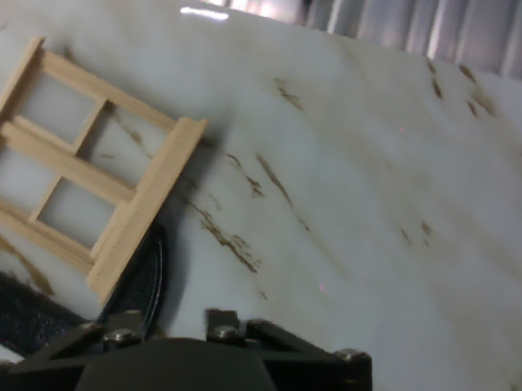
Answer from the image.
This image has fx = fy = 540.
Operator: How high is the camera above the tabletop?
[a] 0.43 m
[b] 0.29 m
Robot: a
